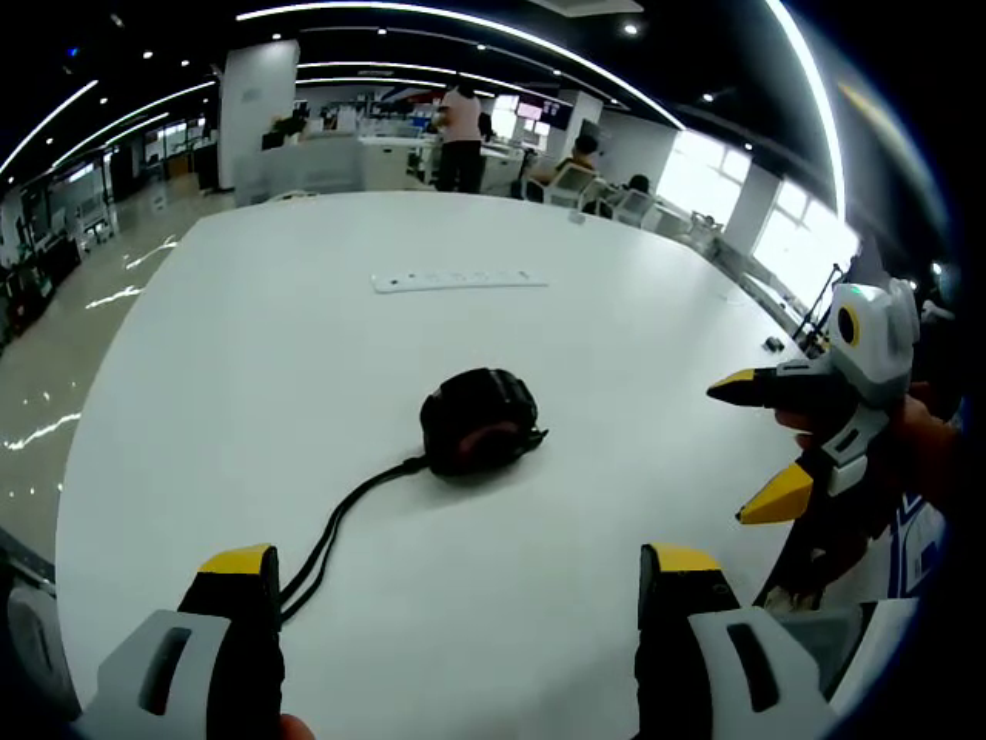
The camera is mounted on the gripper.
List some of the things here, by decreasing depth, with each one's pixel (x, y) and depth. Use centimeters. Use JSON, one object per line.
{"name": "office chair", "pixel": [632, 207], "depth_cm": 304.0}
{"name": "office chair", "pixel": [567, 188], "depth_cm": 259.8}
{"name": "white power strip", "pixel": [410, 281], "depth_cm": 46.5}
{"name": "black tape measure", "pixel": [479, 420], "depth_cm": 21.8}

